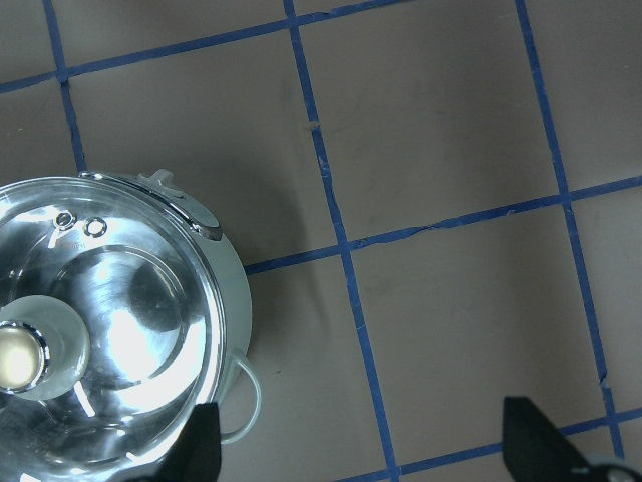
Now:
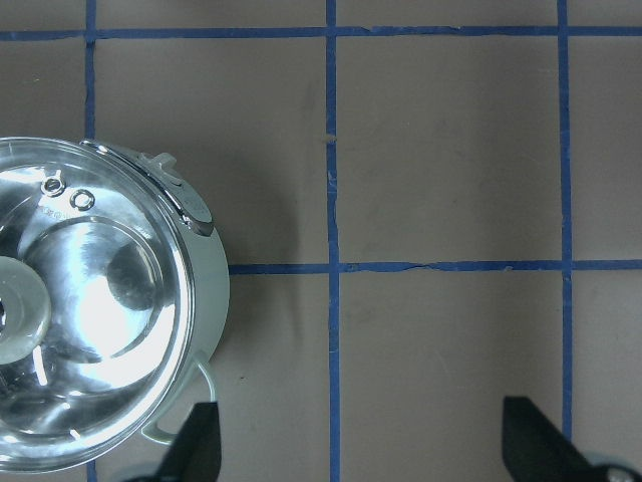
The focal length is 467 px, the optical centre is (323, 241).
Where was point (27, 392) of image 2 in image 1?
[78, 426]
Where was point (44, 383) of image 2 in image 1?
[92, 414]
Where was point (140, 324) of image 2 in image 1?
[172, 340]
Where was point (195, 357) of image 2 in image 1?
[233, 356]
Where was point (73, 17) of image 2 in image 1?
[43, 61]
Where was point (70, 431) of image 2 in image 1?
[127, 453]
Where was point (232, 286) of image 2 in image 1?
[251, 286]
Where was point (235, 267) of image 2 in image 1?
[250, 267]
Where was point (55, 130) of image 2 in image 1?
[48, 173]
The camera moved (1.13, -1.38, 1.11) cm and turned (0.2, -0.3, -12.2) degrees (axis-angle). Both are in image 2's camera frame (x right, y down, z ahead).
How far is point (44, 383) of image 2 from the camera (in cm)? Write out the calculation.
Same point in image 1: (92, 414)
Lens distortion: small
Without the rotation = (92, 414) rotated by (-0.2, 0.3, 12.2) degrees = (63, 363)
Parallax in y = 363 − 383 = -20 px
Pixels from centre = 363 − 241 = 122 px
Depth = (focal length × move down − pixels from centre × move ahead) / parallax = (467 × (-1.38) − 122 × 1.11) / (-20) = (-644.46 − 135.42) / (-20) = -779.88 / (-20) = 39.0 cm
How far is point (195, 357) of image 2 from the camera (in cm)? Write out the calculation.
Same point in image 1: (233, 356)
Lens distortion: small
Without the rotation = (233, 356) rotated by (-0.2, 0.3, 12.2) degrees = (213, 336)
Parallax in y = 336 − 357 = -21 px
Pixels from centre = 336 − 241 = 95 px
Depth = (focal length × move down − pixels from centre × move ahead) / parallax = (467 × (-1.38) − 95 × 1.11) / (-21) = (-644.46 − 105.45) / (-21) = -749.91 / (-21) = 35.7 cm
